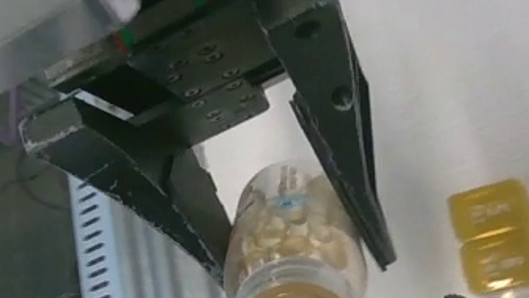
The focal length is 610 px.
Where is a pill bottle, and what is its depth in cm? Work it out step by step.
Location: (293, 260)
Edges: (225, 274), (366, 274)
Apparent span = 366 - 225 = 141 px
True span ≈ 4.8 cm
Distance = focal length × true span / apparent span = 610 × 4.8 / 141 = 20.8 cm
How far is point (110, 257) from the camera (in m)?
0.473
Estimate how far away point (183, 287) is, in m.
0.439
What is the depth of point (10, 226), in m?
0.532
